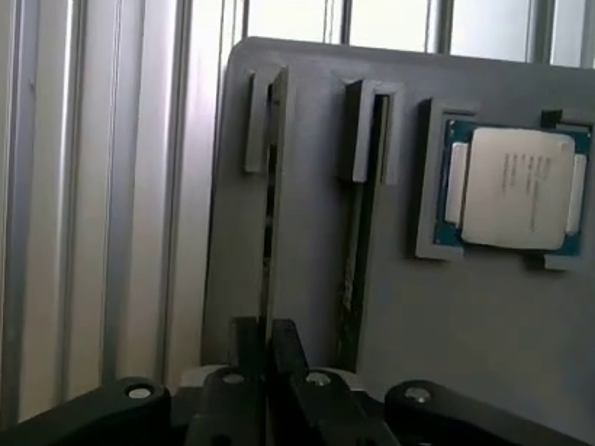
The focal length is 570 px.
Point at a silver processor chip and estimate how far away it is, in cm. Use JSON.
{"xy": [521, 170], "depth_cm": 20.0}
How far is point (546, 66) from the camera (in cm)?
21.3
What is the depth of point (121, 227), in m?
0.22
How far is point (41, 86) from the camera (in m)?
0.22
